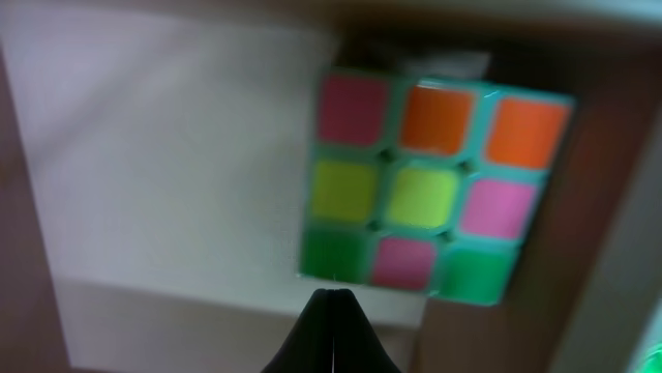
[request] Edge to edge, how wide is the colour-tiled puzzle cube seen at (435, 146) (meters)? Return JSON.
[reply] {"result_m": 0.054}
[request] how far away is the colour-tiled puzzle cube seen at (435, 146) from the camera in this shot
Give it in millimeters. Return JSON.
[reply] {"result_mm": 75}
